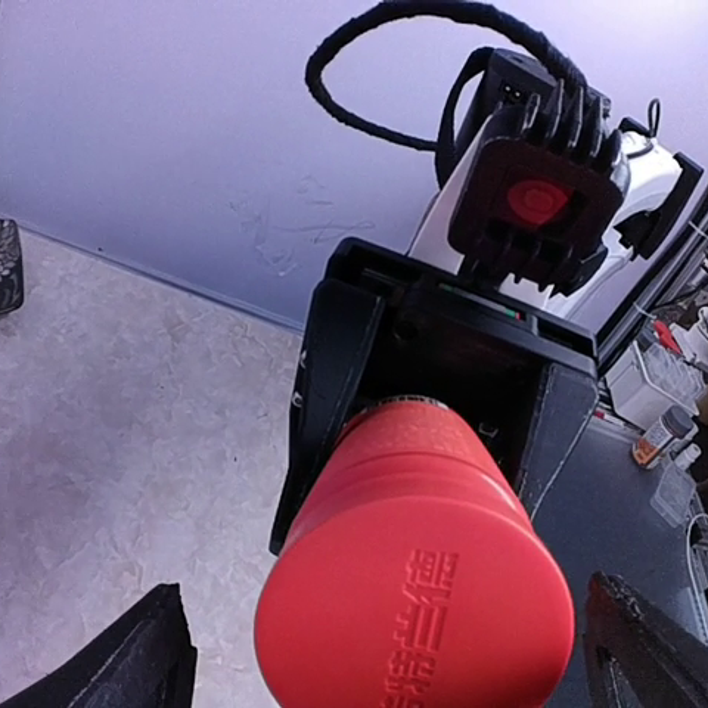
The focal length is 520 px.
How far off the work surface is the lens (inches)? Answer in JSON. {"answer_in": 16.8}
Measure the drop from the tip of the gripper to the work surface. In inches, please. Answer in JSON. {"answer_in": 13.2}
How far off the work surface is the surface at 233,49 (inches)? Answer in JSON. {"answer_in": 11.8}
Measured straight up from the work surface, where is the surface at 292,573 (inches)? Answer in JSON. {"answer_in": 14.1}
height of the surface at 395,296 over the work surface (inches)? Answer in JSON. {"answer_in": 13.4}
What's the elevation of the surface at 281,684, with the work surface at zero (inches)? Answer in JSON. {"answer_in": 13.5}
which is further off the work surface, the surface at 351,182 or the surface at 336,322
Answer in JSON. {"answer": "surface at 336,322"}
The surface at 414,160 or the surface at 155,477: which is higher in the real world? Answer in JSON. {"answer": "surface at 414,160"}
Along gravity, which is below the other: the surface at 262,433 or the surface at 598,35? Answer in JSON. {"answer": "surface at 262,433"}
